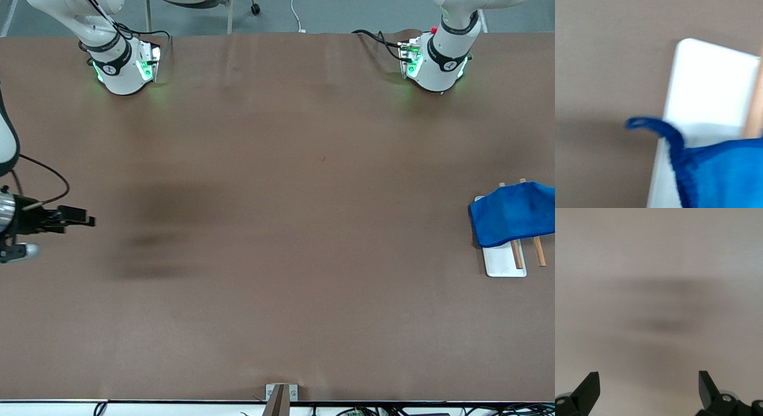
depth separation the towel located at x=736, y=197 to the point at x=599, y=119: 4.6 inches.
the point at x=673, y=56 z distance from camera: 14.9 inches.
true distance the towel located at x=736, y=197 to the point at x=673, y=56: 7.1 inches.
